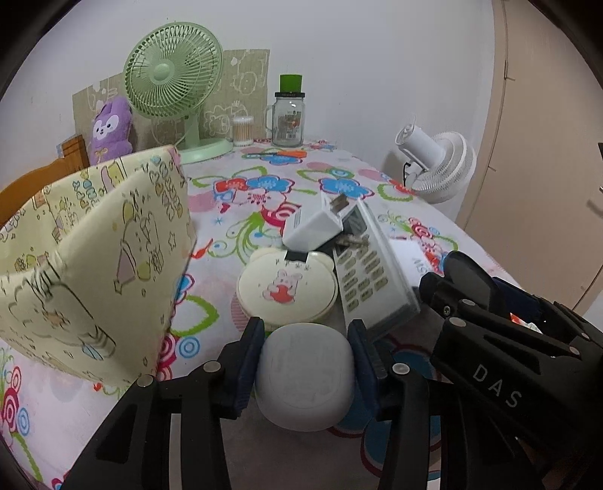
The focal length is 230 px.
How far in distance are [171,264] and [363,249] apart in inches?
5.51

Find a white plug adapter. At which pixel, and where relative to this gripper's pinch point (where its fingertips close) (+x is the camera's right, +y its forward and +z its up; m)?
[314,228], offset (0.009, 0.053, 0.063)

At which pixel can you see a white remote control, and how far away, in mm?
(371,271), 142 mm

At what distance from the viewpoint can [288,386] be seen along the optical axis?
0.09m

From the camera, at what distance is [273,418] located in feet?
0.28

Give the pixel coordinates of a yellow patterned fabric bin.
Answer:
[94, 259]

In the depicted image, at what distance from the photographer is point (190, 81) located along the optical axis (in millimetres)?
284

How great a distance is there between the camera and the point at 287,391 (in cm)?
8.5

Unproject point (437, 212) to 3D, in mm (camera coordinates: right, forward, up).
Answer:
(203, 303, 77)

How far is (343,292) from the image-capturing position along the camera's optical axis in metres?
0.16

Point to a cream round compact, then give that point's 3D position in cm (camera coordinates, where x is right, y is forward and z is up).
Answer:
[286,288], at (-1.2, 16.4, -1.8)

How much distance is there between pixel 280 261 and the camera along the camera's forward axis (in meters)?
0.19

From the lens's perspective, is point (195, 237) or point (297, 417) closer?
point (297, 417)

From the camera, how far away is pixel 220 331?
143 mm

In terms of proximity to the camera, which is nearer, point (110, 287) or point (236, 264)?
point (110, 287)

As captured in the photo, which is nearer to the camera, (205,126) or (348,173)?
(348,173)

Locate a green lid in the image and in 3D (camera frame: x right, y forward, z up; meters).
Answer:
(291,83), at (-0.028, 0.413, 0.413)

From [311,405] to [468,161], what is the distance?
30.16 inches

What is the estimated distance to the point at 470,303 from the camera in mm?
84

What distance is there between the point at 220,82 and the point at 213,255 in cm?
56.1

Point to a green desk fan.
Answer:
(173, 78)

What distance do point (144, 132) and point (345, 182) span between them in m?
0.57

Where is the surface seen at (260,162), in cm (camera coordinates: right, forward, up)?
(-8.2, 40.7, 19.2)
